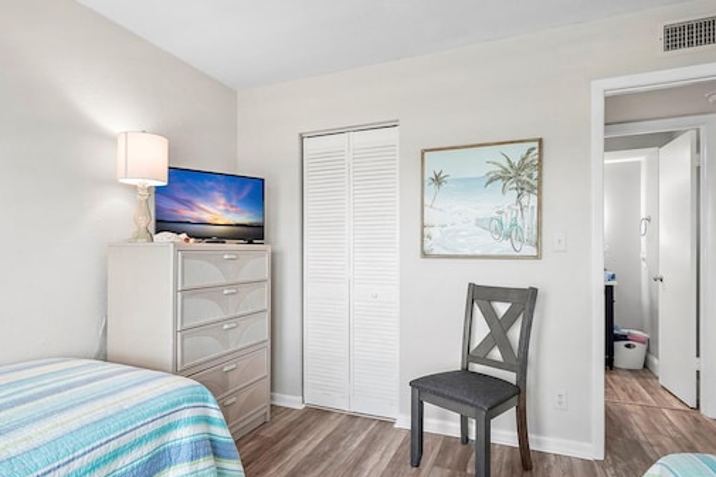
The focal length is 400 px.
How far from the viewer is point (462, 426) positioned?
2.50 m

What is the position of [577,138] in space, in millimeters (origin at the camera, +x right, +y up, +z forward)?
(1280, 581, 2485)

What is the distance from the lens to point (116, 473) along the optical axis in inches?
44.4

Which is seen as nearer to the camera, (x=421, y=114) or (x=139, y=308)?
(x=139, y=308)

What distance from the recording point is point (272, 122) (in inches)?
129

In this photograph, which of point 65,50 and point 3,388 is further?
point 65,50

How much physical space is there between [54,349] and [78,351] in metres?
0.13

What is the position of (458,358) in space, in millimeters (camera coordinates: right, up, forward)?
(652, -792, 2667)

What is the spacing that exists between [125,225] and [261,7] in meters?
1.47

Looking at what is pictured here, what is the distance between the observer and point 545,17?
2435 millimetres

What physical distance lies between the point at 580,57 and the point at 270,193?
7.44ft

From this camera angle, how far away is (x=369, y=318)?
9.87 ft

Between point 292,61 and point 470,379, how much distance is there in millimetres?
2388

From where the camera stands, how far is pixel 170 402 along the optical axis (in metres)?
1.37

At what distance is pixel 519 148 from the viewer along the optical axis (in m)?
2.58

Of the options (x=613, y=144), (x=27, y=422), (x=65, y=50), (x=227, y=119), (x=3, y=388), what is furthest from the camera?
(x=613, y=144)

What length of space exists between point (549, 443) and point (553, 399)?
0.26 meters

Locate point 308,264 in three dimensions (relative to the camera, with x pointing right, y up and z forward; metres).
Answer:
(-0.40, -0.21, 3.19)

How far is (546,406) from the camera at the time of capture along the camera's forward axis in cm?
249

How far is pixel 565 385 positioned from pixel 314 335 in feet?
5.68

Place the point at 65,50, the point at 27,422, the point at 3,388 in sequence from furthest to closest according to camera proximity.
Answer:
the point at 65,50, the point at 3,388, the point at 27,422

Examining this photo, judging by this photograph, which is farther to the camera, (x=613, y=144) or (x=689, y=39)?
(x=613, y=144)

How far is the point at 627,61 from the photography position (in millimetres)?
2425
